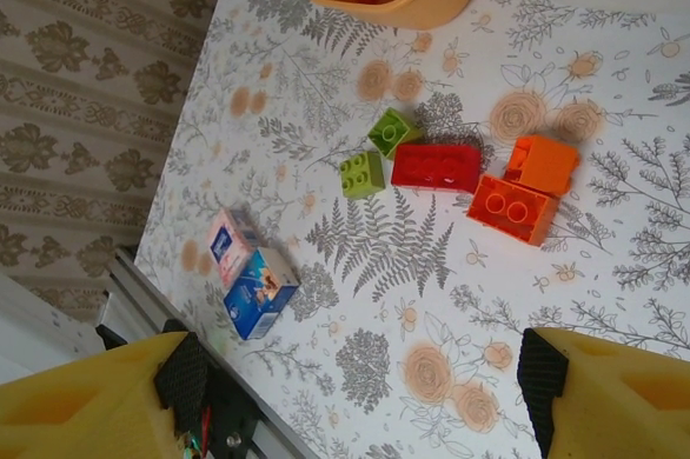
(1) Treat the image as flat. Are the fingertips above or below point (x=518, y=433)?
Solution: above
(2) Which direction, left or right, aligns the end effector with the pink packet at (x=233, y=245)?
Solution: left
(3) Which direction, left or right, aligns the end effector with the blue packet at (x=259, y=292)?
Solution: left
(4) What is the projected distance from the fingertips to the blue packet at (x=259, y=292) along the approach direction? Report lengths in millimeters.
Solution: 274 millimeters
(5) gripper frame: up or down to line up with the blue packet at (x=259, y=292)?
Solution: down
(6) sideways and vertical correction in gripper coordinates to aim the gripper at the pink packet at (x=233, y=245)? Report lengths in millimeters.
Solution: left: 125 millimeters; down: 192 millimeters
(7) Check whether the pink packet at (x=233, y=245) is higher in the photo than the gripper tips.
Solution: yes
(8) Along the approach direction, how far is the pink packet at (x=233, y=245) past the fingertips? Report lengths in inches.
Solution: 12.9 inches
